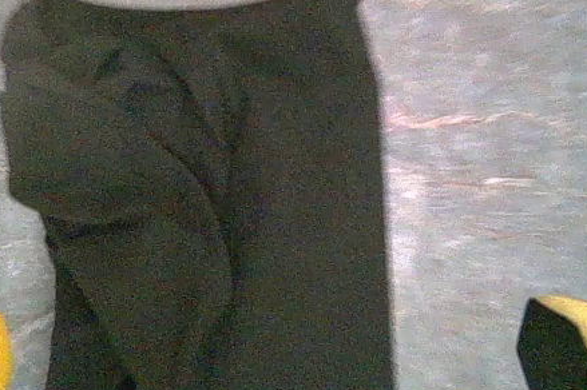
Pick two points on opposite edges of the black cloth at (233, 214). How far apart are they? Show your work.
Real size ≈ 16.6 cm
Edge pixels: (45, 225), (383, 207)
Apparent size = √((383 − 45)² + (225 − 207)²) = 338 px
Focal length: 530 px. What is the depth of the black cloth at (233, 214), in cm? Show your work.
Depth = focal length × real size / apparent size = 530 × 16.6 / 338 = 26.0 cm
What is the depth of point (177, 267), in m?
0.223
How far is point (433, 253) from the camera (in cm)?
29.1
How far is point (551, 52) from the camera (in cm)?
32.5
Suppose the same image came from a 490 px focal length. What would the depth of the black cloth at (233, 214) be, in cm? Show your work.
Depth = focal length × real size / apparent size = 490 × 16.6 / 338 = 24.1 cm
